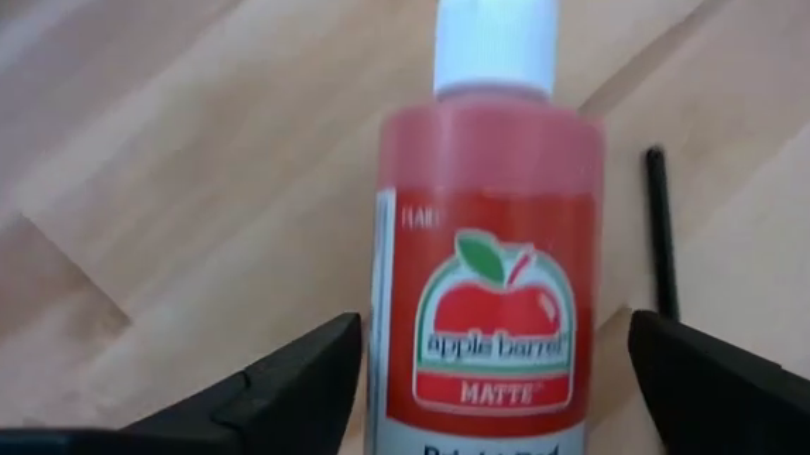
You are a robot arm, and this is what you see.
gripper-frame in-plane gripper move to the red squeeze bottle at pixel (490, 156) (mm): 4 left, then 44 up
measured fingertip distance to the cap (mm): 66
